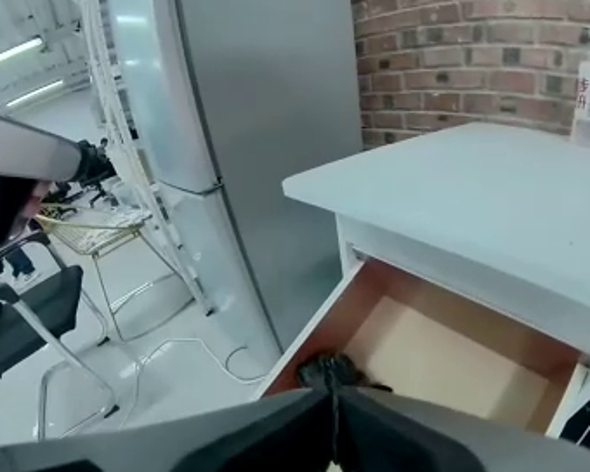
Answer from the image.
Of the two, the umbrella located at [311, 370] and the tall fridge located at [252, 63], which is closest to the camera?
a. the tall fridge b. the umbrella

b. the umbrella

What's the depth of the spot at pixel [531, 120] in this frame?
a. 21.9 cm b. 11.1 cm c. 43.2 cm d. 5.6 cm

c. 43.2 cm

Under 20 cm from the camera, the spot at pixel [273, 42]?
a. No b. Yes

a. No

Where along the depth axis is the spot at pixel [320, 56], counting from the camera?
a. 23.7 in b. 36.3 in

a. 23.7 in

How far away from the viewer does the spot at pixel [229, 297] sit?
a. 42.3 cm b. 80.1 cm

b. 80.1 cm

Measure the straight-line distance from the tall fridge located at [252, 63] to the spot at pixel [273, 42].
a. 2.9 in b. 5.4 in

a. 2.9 in

